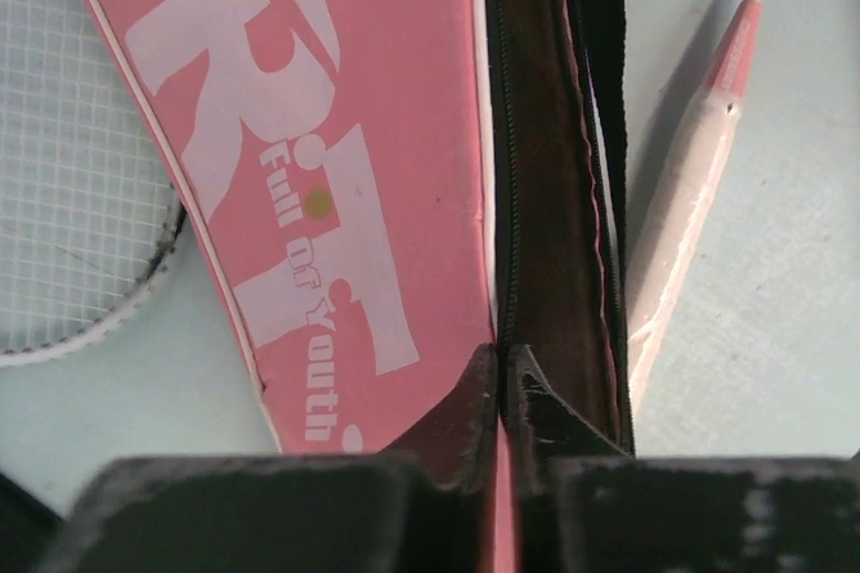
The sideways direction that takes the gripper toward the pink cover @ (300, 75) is left.
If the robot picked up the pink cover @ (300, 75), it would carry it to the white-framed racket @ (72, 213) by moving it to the left in the frame.
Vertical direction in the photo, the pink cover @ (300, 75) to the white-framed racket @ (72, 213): down.
